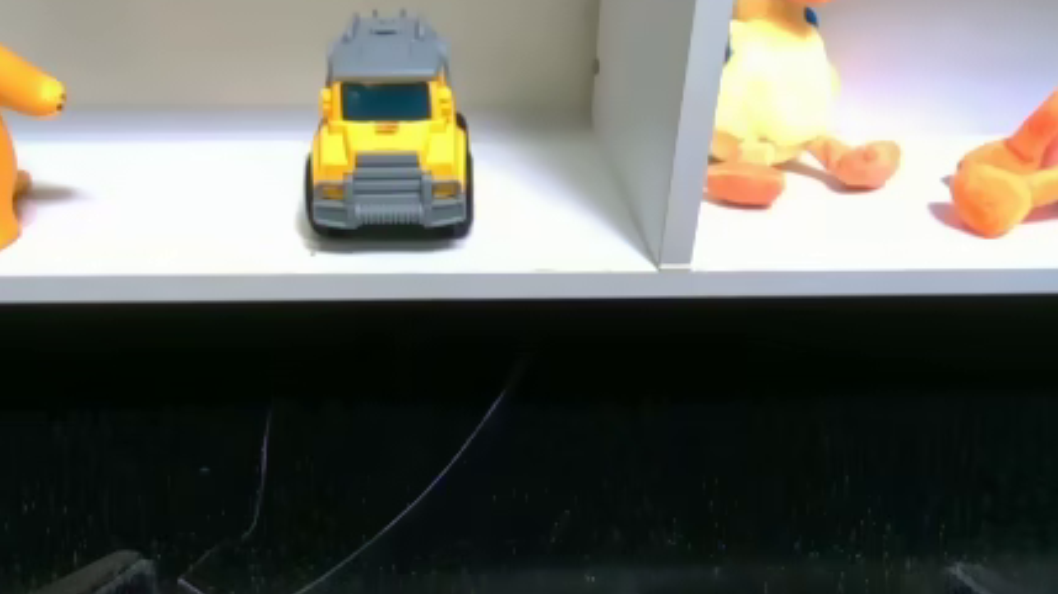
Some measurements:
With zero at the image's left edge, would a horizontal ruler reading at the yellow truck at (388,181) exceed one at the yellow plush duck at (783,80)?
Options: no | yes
no
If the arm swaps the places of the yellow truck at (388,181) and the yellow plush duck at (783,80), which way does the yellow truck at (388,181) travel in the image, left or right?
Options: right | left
right
